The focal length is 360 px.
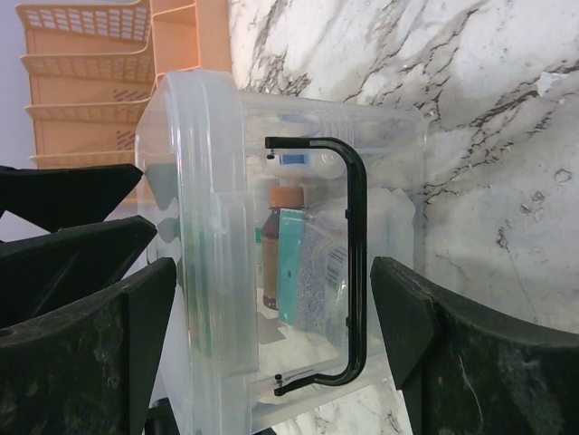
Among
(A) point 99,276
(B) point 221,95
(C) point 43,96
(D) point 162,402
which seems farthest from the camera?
(C) point 43,96

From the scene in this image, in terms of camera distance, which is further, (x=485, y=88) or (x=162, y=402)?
(x=162, y=402)

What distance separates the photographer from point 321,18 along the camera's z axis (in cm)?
27.2

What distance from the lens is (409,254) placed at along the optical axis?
205 mm

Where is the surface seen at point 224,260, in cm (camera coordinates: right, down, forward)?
(-2.5, 1.5, 13.2)

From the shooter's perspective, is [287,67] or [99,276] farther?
[287,67]

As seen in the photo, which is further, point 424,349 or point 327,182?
point 327,182

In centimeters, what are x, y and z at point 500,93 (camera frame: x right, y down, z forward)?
(9.1, -5.5, 15.4)

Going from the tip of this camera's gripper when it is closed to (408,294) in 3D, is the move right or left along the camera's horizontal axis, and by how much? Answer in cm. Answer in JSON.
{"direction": "right", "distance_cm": 4.2}

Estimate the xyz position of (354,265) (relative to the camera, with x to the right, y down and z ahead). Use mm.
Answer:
(26, 19, 149)

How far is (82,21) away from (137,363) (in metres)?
0.711

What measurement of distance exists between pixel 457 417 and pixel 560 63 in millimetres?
133

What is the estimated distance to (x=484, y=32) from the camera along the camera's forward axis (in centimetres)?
15.8

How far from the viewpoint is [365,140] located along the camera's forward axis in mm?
176

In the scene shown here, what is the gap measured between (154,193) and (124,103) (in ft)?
1.490

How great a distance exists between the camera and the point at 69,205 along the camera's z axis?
251 millimetres

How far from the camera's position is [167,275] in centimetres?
13.6

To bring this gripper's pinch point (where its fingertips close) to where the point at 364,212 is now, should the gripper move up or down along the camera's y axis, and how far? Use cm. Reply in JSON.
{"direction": "up", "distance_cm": 2.1}

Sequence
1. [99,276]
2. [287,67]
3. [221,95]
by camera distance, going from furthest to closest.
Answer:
[287,67]
[99,276]
[221,95]

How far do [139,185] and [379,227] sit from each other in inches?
7.51

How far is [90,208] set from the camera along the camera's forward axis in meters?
0.258

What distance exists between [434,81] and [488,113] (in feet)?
0.122

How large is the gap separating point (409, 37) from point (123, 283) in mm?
190

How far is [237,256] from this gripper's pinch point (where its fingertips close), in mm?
22

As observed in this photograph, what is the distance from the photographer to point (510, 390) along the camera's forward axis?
6.0 centimetres

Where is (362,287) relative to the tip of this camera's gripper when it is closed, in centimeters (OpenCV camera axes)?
(3.7, 1.0, 0.0)

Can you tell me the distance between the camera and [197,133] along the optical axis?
5.15 inches
